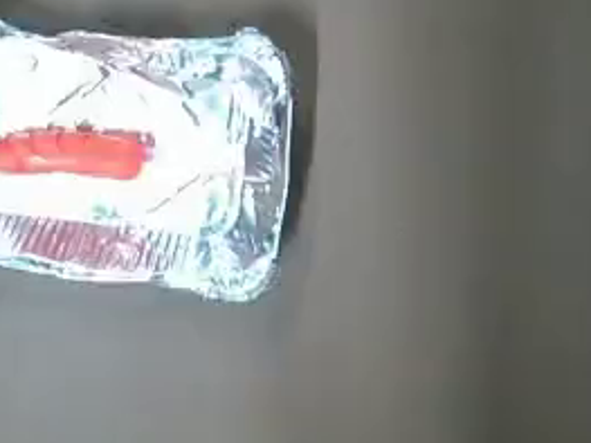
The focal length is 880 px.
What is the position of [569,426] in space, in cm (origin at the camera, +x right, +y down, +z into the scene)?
(17.9, 13.4, 58.2)

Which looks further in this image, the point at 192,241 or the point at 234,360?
the point at 234,360

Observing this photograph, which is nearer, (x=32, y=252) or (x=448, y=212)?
(x=32, y=252)

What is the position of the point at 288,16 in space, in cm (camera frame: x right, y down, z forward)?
(-0.4, -12.1, 51.6)

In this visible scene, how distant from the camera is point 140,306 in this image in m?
0.56

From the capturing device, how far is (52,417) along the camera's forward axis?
22.82 inches

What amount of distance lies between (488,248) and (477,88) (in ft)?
0.33

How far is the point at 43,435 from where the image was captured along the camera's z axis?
58.3 centimetres

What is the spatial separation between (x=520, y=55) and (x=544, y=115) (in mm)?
40

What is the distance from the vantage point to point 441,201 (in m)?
0.55

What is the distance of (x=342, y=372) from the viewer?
0.57 metres

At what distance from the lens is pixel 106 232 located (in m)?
0.53

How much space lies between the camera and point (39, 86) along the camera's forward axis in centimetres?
51.4

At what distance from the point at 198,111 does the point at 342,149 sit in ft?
0.30

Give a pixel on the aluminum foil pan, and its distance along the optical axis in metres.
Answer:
(97, 154), 0.518 metres

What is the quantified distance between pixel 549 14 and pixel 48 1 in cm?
29.7

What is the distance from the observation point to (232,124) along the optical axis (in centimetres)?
52.0
